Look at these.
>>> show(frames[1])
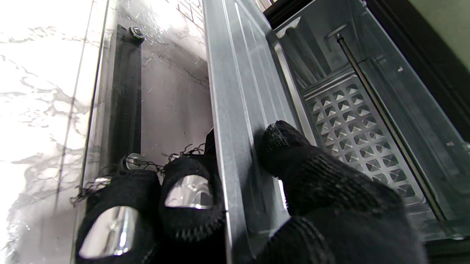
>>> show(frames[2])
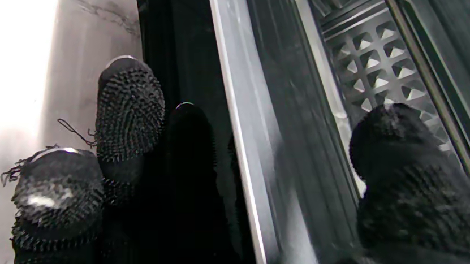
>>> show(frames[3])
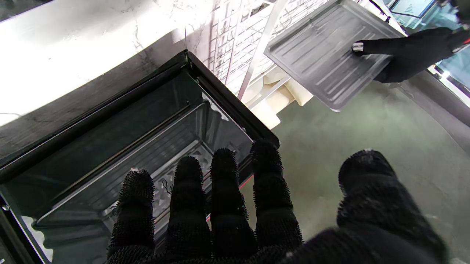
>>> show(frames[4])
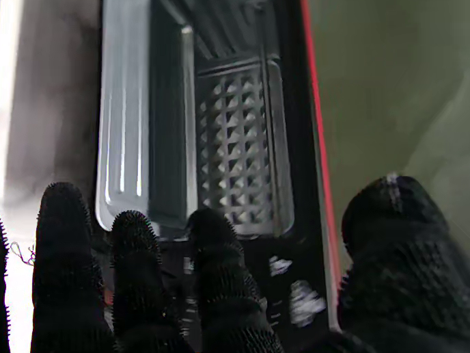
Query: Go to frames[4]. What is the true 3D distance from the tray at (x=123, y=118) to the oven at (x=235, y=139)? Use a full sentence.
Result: The 3D distance between the tray at (x=123, y=118) and the oven at (x=235, y=139) comes to 22.1 cm.
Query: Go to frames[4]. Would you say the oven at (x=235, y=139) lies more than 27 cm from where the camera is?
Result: yes
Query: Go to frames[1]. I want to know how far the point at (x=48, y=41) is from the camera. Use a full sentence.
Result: The scene depth at the point at (x=48, y=41) is 12.6 cm.
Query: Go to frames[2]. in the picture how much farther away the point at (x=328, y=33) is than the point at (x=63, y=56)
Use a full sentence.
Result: Depth-wise, the point at (x=328, y=33) exceeds the point at (x=63, y=56) by 15.4 cm.
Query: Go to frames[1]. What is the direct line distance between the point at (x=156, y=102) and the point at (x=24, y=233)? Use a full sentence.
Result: The point at (x=156, y=102) and the point at (x=24, y=233) are 11.7 cm apart.
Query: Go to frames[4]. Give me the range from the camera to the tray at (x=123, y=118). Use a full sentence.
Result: The depth of the tray at (x=123, y=118) is 26.2 cm.
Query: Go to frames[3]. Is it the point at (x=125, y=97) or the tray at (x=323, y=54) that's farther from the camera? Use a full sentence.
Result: Of the point at (x=125, y=97) and the tray at (x=323, y=54), the one with the larger depth is the tray at (x=323, y=54).
